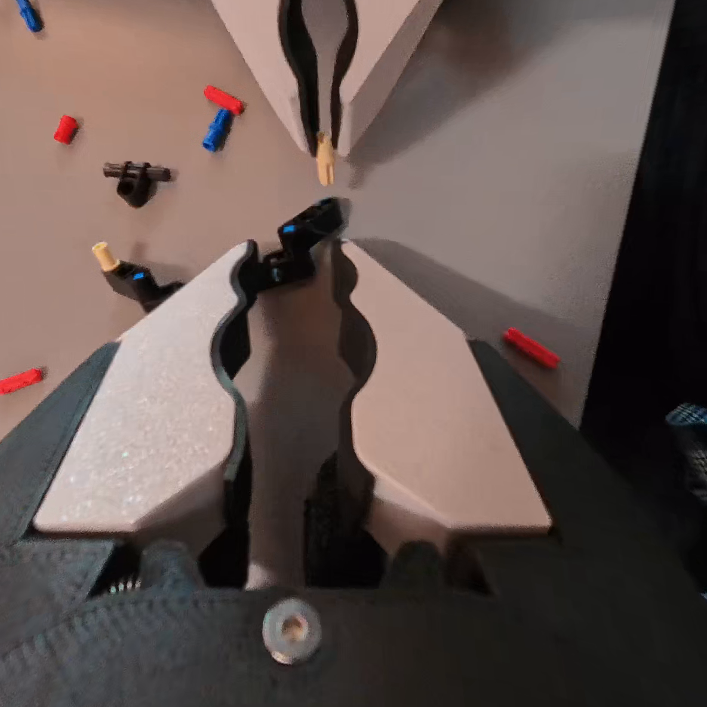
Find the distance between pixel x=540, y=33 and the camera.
The camera is 15.7 centimetres from pixel x=540, y=33.
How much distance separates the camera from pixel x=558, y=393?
Roughly 14.6 centimetres.
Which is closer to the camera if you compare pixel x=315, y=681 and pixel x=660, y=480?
Going with pixel x=315, y=681.
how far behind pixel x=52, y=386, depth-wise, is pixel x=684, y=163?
Roughly 4.0 centimetres.
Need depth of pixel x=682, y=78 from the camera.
That's 19.0 centimetres.
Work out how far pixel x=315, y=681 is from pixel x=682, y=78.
23.6 centimetres
